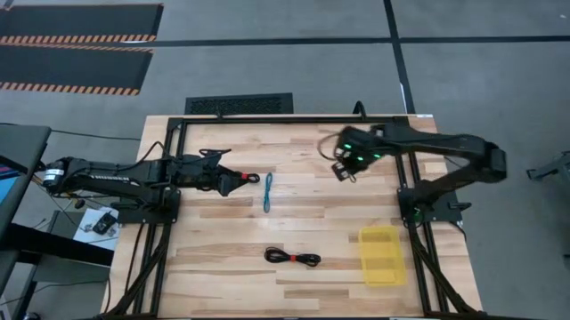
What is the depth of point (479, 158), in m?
0.640
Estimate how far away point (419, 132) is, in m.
0.679
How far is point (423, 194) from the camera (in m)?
0.882
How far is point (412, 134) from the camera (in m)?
0.676
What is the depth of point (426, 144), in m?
0.663
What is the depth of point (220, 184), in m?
0.761
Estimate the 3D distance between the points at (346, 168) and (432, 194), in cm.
29.2
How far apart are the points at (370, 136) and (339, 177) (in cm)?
15.1
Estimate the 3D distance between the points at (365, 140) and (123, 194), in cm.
71.3
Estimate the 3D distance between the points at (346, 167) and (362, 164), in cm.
4.8
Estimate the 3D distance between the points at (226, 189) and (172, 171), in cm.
14.7
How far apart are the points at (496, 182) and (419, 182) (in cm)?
25.0
